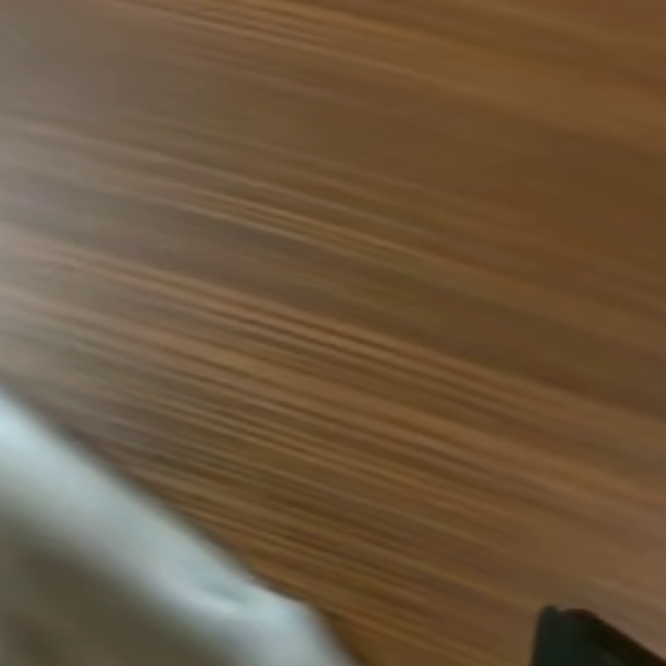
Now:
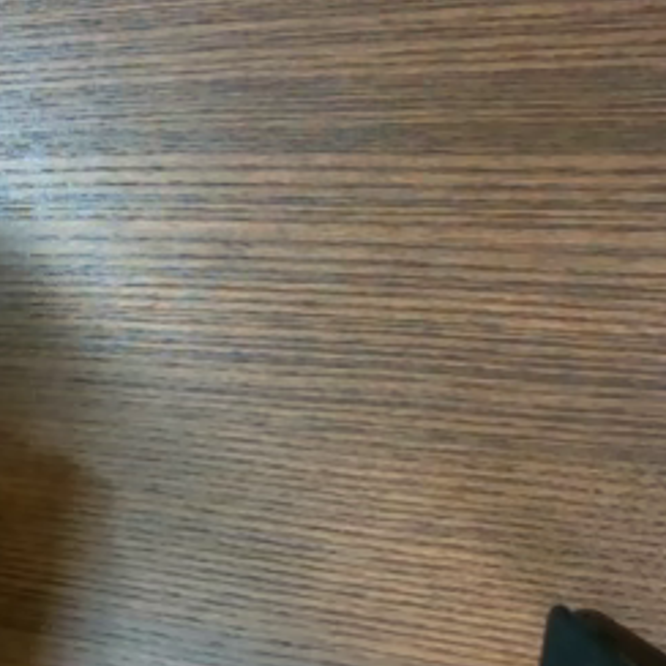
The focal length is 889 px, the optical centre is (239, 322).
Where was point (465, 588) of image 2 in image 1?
out of view
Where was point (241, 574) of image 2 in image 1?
out of view
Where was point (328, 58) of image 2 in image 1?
out of view
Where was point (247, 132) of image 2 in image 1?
out of view
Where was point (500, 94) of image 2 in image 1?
out of view
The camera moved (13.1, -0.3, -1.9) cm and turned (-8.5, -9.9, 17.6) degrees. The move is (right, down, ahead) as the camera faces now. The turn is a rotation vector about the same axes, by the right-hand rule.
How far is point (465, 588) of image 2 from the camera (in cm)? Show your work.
Same point in image 1: out of view, so can't triangulate
Estimated depth: about 15.7 cm
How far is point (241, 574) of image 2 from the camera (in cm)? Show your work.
Same point in image 1: out of view, so can't triangulate
Estimated depth: about 17.2 cm
